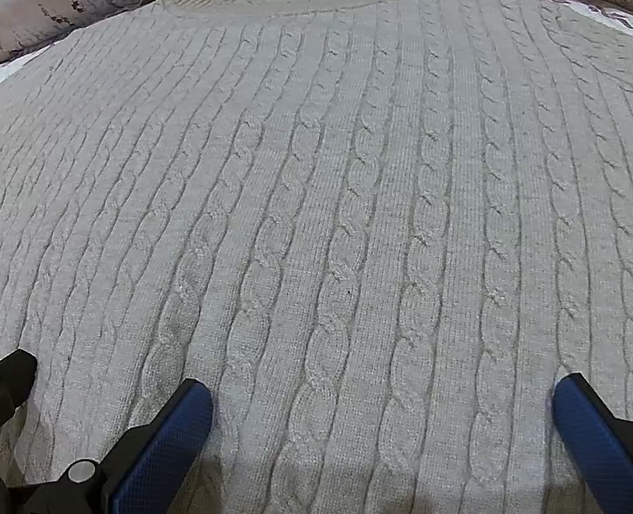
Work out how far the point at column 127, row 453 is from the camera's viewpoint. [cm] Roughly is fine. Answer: Looks like 8 centimetres.
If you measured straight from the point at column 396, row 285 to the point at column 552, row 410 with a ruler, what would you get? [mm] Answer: Approximately 60 millimetres.
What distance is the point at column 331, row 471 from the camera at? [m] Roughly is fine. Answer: The depth is 0.10 metres.
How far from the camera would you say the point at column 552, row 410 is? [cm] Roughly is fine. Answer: That's 9 centimetres.
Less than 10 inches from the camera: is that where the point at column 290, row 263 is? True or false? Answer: True
